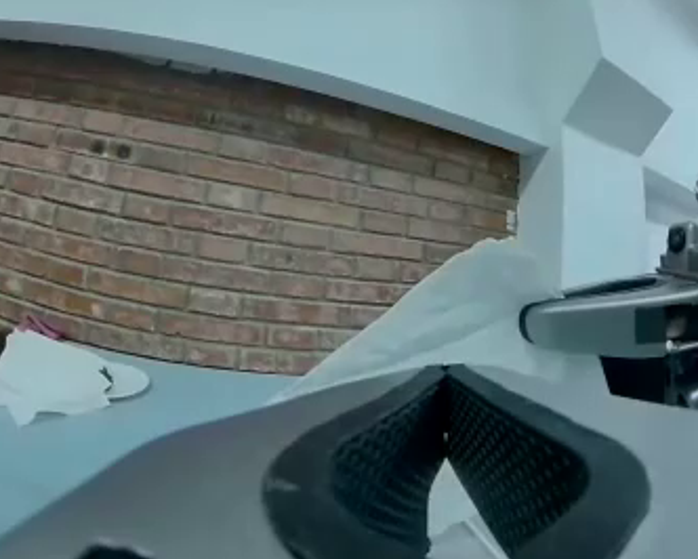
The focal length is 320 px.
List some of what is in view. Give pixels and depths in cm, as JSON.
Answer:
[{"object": "taut sheet", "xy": [436, 307], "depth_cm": 16.1}]

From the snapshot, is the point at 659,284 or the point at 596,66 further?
the point at 596,66

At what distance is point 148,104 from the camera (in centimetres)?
66.9

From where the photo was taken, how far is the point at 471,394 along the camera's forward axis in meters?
0.096

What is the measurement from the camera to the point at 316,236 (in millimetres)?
765

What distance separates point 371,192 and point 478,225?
1.069 feet

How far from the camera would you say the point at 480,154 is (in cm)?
82.7

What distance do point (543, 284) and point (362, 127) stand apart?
2.383ft

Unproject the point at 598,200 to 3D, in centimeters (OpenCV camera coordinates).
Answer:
(68.5, -19.8, 68.5)

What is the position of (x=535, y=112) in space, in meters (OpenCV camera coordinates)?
(0.512, -0.467, 0.706)

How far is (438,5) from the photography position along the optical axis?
0.632m

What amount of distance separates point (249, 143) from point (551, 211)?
79.4 cm

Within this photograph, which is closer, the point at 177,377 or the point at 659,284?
the point at 659,284

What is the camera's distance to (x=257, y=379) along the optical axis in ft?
2.383

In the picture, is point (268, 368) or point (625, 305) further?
point (268, 368)

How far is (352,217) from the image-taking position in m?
0.776

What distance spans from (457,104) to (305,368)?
0.738 meters

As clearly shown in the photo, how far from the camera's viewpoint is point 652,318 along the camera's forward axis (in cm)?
11.1
